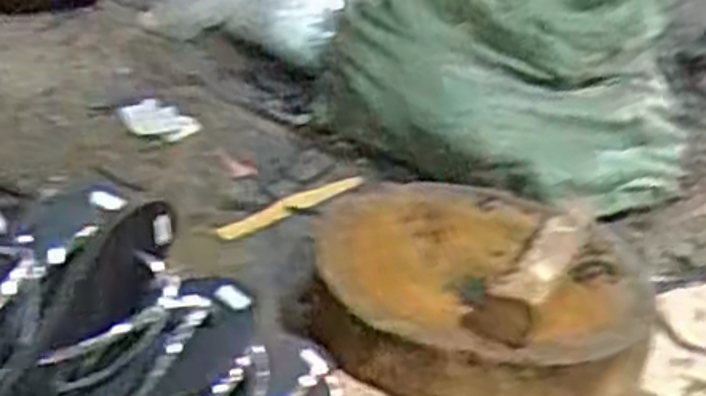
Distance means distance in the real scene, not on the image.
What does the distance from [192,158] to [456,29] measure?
0.436 m

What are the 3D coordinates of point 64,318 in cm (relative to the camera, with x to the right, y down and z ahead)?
(-20.0, 8.3, 70.0)

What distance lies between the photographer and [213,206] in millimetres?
1319

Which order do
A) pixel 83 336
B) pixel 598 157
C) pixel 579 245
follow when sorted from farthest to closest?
pixel 598 157, pixel 579 245, pixel 83 336

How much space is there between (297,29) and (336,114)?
0.206 meters

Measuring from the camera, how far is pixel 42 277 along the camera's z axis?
730 millimetres

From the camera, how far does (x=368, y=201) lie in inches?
47.70

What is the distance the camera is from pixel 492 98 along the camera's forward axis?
5.040ft

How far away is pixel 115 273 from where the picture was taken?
756mm

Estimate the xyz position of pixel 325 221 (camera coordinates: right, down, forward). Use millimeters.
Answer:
(-34, 28, 1232)

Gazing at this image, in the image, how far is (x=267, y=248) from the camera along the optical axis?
4.067 feet

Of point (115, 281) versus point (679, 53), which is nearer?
point (115, 281)

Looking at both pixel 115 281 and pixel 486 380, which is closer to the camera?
pixel 115 281

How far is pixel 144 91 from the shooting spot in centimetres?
156.3

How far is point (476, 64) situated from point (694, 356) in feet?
1.893

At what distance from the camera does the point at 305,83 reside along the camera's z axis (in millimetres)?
1663

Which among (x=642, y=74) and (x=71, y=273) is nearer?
(x=71, y=273)

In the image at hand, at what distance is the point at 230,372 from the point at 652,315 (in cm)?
49.0

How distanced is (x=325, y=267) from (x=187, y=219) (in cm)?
20.6

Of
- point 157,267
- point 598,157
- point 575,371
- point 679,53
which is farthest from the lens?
point 679,53

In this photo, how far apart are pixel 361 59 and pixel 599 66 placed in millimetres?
353

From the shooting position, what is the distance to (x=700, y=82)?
190.1 cm

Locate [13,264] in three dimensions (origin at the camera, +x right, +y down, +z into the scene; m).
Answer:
(-0.241, 0.047, 0.716)
